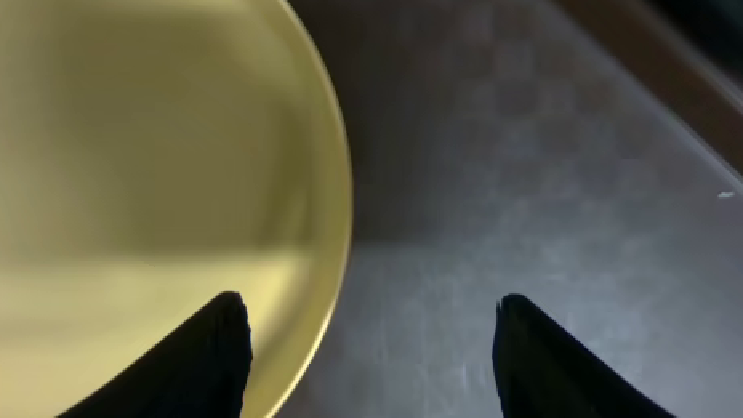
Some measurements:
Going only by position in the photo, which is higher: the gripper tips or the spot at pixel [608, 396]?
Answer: The gripper tips.
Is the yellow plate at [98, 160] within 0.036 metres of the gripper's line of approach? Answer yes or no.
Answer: No.
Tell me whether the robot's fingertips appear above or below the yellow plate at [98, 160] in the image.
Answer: Below.
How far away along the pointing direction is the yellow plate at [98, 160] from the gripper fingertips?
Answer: 3.0 inches.
